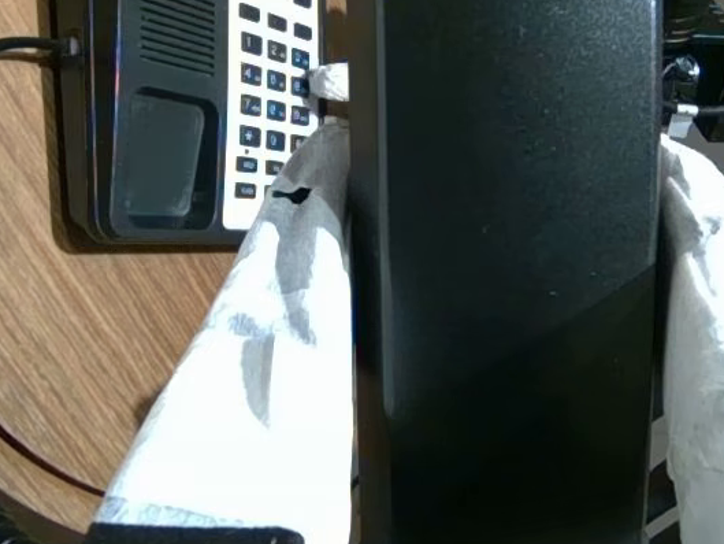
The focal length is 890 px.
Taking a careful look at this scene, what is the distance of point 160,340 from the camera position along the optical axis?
1.435 ft

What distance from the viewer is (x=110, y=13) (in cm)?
36.6

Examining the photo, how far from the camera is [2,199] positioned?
1.219 feet

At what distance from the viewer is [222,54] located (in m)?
0.413

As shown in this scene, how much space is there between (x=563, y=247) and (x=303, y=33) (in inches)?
15.27

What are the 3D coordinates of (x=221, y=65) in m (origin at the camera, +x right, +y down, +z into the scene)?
(-0.065, -0.095, 0.411)

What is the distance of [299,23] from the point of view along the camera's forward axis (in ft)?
1.510

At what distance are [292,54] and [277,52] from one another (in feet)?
0.040

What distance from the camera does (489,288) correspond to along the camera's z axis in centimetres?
9.9

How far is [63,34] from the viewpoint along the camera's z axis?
1.244ft

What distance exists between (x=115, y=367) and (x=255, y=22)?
0.577 ft

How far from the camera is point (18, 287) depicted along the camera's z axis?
0.374 metres

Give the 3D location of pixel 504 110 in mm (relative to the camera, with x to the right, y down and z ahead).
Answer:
(15, -17, 94)

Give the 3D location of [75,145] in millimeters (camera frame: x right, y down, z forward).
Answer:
(-120, -53, 379)

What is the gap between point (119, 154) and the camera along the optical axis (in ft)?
1.219
